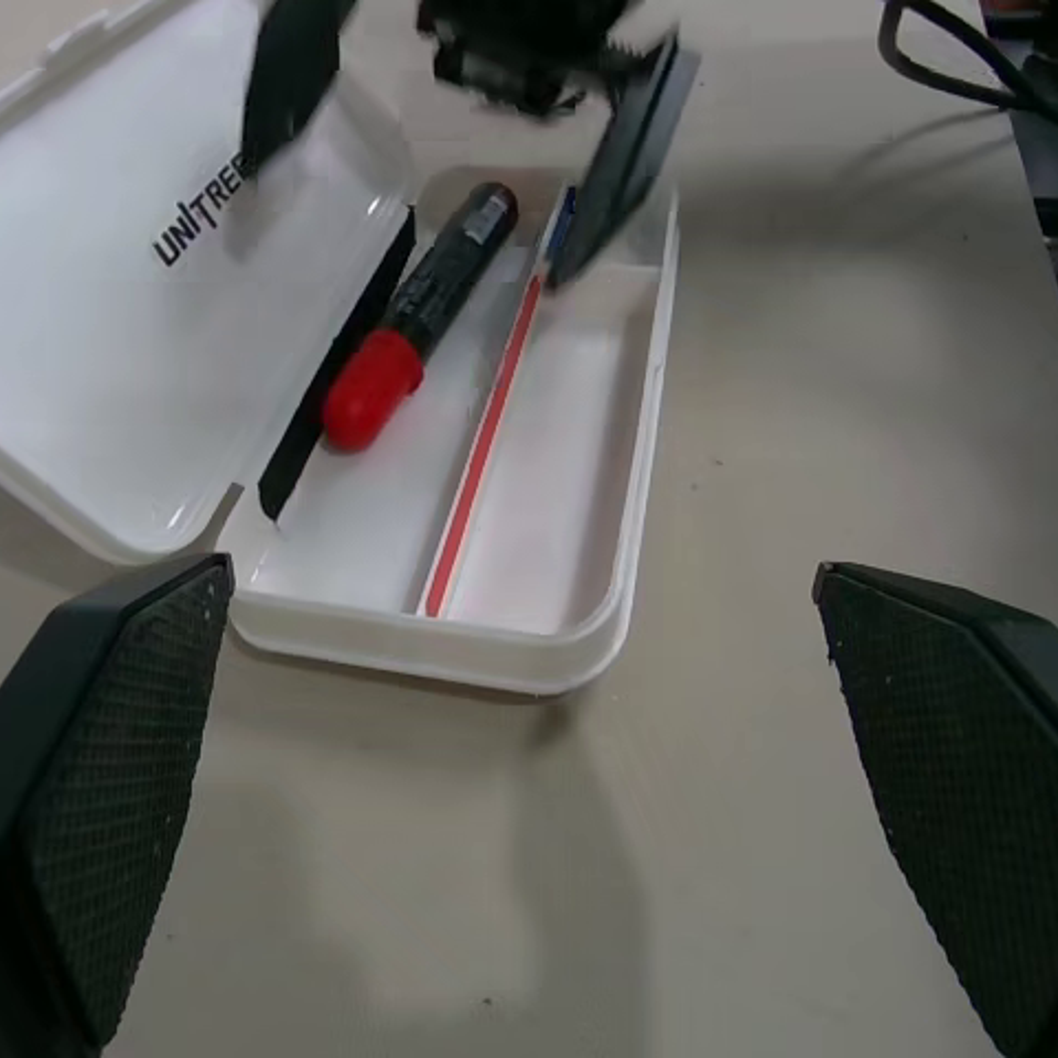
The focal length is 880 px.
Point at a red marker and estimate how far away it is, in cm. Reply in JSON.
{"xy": [384, 373], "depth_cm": 23.0}
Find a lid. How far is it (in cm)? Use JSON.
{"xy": [65, 285], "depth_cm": 18.6}
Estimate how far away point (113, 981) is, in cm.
6.8
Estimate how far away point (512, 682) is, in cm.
17.1
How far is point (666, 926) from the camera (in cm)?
14.4
